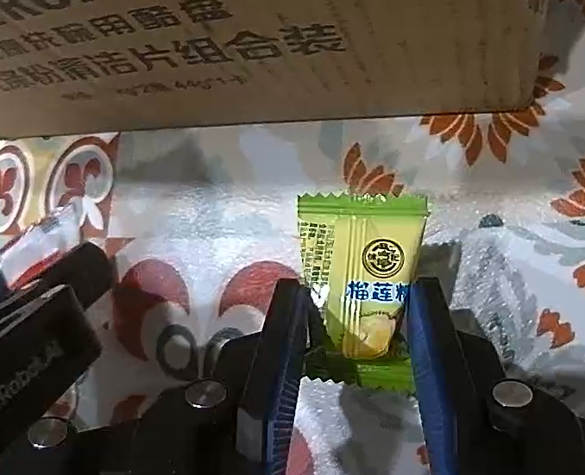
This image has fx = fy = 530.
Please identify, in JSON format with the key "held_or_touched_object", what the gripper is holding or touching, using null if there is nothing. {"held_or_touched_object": "small green and yellow packet"}
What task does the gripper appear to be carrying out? Picking up a small wrapped packet
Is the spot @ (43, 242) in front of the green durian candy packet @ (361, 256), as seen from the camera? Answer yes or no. No
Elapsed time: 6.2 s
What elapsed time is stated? 6.2 s
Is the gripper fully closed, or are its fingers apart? Fingers apart, partly open
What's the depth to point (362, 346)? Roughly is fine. 5 inches
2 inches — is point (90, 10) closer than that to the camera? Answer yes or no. No
